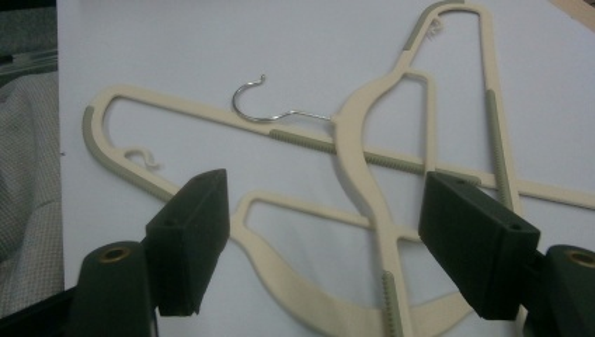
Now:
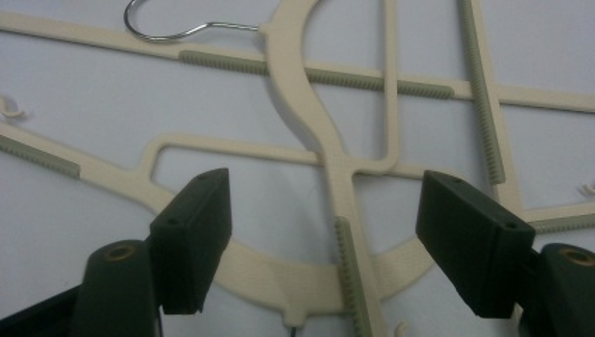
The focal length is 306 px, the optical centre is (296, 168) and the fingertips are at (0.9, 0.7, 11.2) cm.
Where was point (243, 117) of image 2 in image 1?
[314, 184]
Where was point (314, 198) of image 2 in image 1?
[365, 254]
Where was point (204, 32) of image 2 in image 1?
[289, 118]
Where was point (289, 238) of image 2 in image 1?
[345, 283]
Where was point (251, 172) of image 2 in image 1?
[319, 227]
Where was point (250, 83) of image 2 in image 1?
[321, 159]
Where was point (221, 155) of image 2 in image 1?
[296, 211]
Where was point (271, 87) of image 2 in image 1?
[336, 163]
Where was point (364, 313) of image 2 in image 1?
out of view
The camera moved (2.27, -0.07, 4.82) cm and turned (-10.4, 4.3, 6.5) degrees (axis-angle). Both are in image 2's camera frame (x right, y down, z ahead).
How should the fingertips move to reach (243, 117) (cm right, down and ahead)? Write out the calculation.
In image 1: (314, 184)
Lens distortion: small
Corrected for the turn = (314, 184) rotated by (10.4, -4.3, -6.5) degrees = (290, 127)
Shift in x = 290 - 243 = 47 px
Pixels from centre = 290 - 296 = -6 px
Depth = (focal length · move right - pixels from centre · move ahead) / shift = (306 · 2.27 - (-6) · 4.82) / 47 = (694.62 - (-28.92)) / 47 = 723.54 / 47 = 15.4 cm
Right of the camera = (x - centre x) · depth / focal length = (243 - 296) · 15.4 / 306 = -2.7 cm
Down from the camera = (y - centre y) · depth / focal length = (117 - 168) · 15.4 / 306 = -2.6 cm
Offset = (right, down, depth) - fingertips = (-2.7, -2.6, 15.4) - (0.9, 0.7, 11.2) = (-3.6, -3.3, 4.2) cm
Is that point where the fingertips would close? no
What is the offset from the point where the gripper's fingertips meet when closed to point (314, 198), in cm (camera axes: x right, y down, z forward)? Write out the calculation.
In image 1: (365, 254)
Lens distortion: small
Corrected for the turn = (365, 254) rotated by (10.4, -4.3, -6.5) degrees = (345, 189)
Shift in x = 345 - 314 = 31 px
Pixels from centre = 345 - 296 = 49 px
Depth = (focal length · move right - pixels from centre · move ahead) / shift = (306 · 2.27 - 49 · 4.82) / 31 = (694.62 - 236.18) / 31 = 458.44 / 31 = 14.8 cm
Right of the camera = (x - centre x) · depth / focal length = (314 - 296) · 14.8 / 306 = 0.9 cm
Down from the camera = (y - centre y) · depth / focal length = (198 - 168) · 14.8 / 306 = 1.5 cm
Offset = (right, down, depth) - fingertips = (0.9, 1.5, 14.8) - (0.9, 0.7, 11.2) = (0.0, 0.8, 3.6) cm
Is that point where the fingertips would close? no
